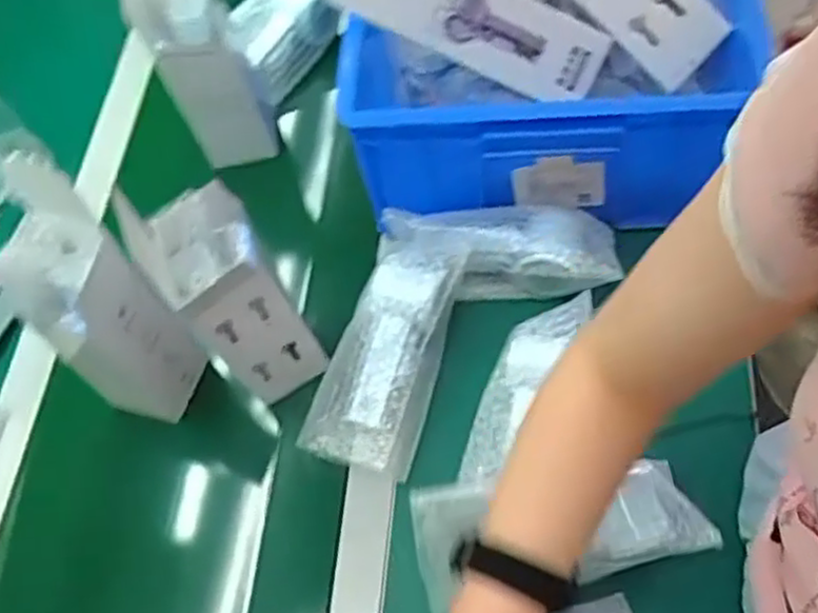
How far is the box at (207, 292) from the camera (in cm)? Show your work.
Endpoints: (170, 201), (282, 400)
True size ~ 18.4 cm
Size in pixels = sqrt((282 - 170)**2 + (400 - 201)**2) = 228 px
Focal length ~ 770 px
Depth = focal length * true size / size in pixels = 770 * 18.4 / 228 = 62.1 cm
